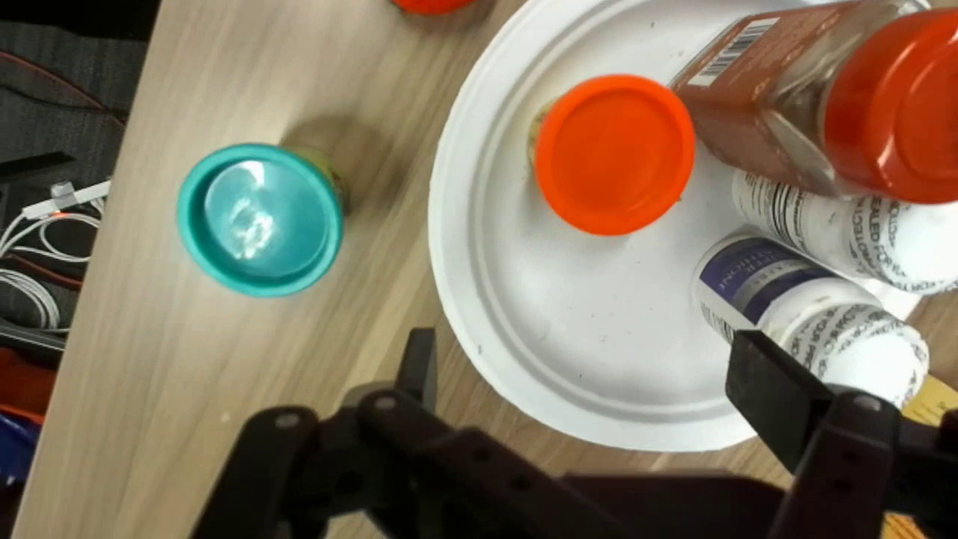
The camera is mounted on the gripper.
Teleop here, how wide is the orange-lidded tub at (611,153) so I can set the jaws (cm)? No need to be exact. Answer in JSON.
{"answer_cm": 5}
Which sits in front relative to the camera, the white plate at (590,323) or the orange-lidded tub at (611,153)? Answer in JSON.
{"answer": "orange-lidded tub"}
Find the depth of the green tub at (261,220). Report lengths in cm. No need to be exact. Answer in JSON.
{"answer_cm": 18}
